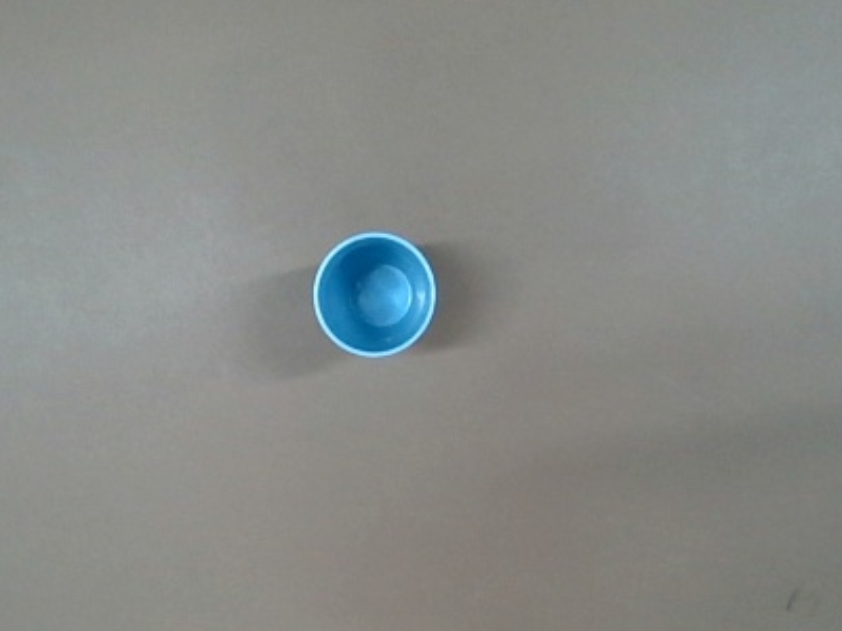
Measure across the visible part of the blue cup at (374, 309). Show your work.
Actual size ≈ 8.4 cm
Opposite edges: (374, 232), (374, 356)
Size in the image = 356 - 232 = 124 px
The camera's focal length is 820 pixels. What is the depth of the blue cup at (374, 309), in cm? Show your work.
Depth = focal length * actual size / size in the image = 820 * 8.4 / 124 = 55.5 cm
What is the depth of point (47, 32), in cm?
58.8
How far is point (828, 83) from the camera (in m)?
0.593
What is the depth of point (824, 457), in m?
0.642
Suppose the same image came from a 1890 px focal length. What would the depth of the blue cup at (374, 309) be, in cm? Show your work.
Depth = focal length * actual size / size in the image = 1890 * 8.4 / 124 = 128.0 cm
